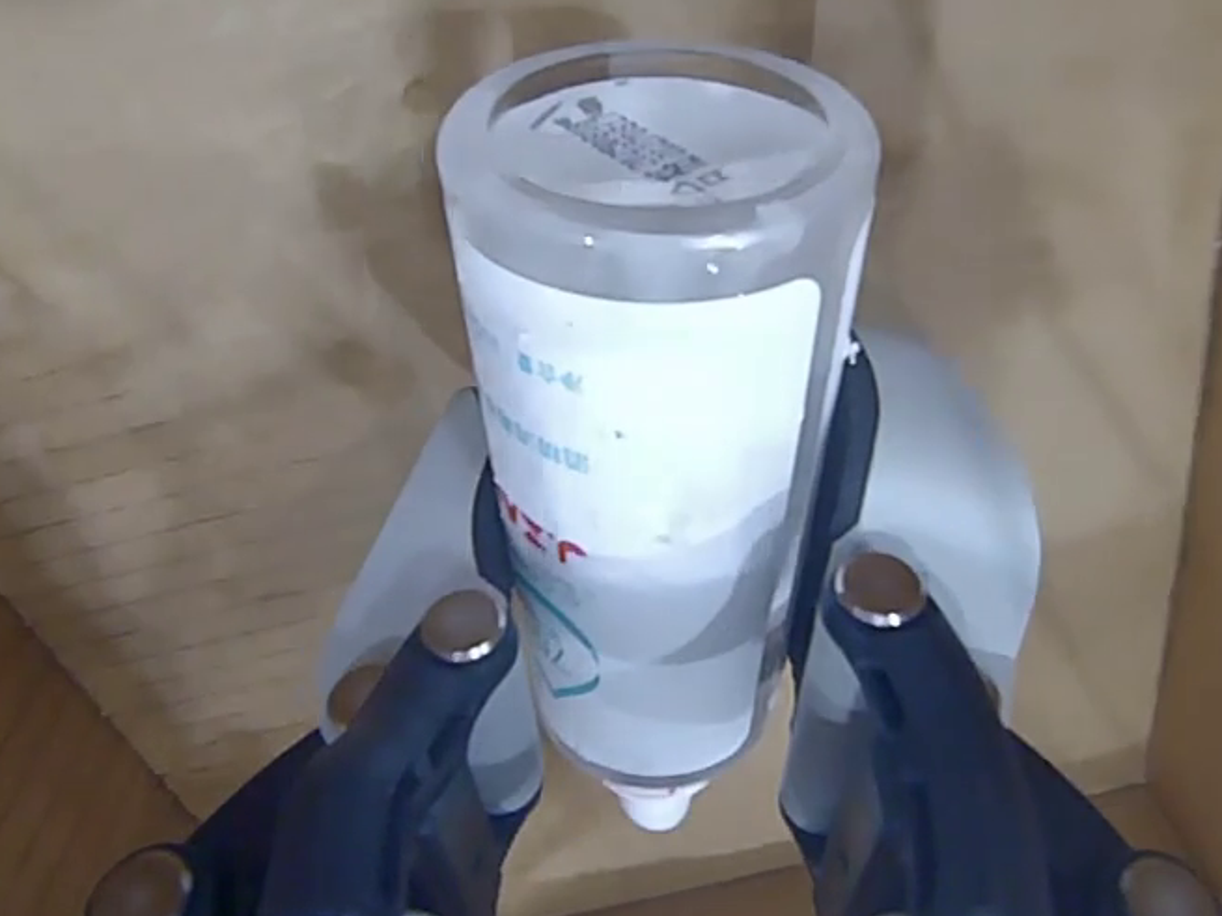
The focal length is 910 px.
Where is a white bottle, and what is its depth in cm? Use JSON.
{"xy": [659, 222], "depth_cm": 7.1}
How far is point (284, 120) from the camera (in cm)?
12.8
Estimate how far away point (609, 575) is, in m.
0.09
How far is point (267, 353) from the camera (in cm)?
14.5
